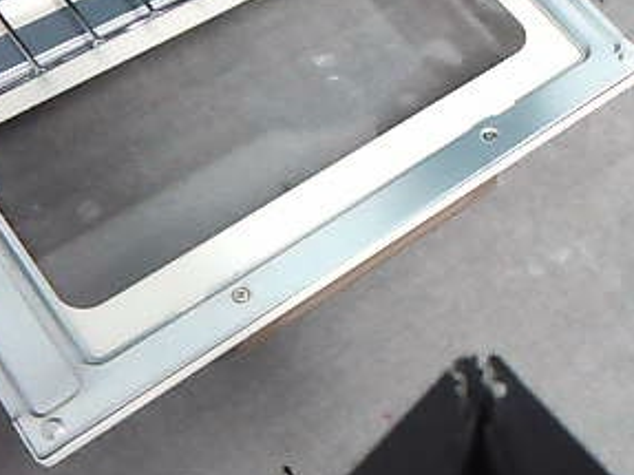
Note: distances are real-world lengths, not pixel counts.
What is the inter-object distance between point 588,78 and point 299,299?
0.160 meters

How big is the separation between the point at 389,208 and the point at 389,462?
30.3 cm

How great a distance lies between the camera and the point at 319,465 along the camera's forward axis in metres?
0.400

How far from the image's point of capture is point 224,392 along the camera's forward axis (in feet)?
1.357

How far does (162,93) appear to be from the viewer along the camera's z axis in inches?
18.71

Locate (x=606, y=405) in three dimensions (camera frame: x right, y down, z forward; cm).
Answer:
(11.9, 7.0, 40.8)

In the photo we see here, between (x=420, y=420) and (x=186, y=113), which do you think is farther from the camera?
(x=186, y=113)

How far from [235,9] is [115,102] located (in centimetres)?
7.4

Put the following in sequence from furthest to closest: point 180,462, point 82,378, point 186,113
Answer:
point 186,113 → point 180,462 → point 82,378

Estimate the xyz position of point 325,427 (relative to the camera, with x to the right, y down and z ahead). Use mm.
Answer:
(4, 75, 406)

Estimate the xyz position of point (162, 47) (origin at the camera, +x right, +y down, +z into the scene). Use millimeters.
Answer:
(-72, -90, 488)

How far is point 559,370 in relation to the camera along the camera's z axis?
0.415 meters

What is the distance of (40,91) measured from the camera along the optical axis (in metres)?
0.426

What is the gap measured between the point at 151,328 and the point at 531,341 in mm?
155

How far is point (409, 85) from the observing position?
47.6 centimetres

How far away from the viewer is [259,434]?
1.330ft

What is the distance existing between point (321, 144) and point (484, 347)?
120mm

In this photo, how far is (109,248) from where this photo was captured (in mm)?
442

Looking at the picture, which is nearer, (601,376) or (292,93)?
(601,376)

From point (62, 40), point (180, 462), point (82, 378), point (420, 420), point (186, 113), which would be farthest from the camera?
point (186, 113)

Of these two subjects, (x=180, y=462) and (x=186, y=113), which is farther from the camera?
(x=186, y=113)

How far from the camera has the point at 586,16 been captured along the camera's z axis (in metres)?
0.439

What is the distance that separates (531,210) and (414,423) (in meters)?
0.350
